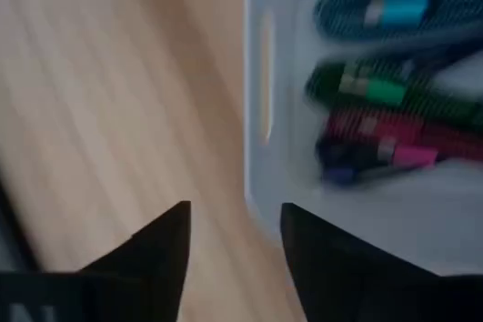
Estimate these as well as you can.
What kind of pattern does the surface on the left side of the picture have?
Light wood grain
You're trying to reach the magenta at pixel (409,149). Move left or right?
right
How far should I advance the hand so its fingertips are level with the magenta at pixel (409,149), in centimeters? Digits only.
4.8
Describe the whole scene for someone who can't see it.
A blurry, dim view looks down at a light wooden surface with a pale container holding several colorful pen-like items in blue, green, red and pink. Two dark gripper fingers reach in from the bottom edge, with nothing visibly held between them.
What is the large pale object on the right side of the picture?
It is a white plastic tray or bin with rounded corners.
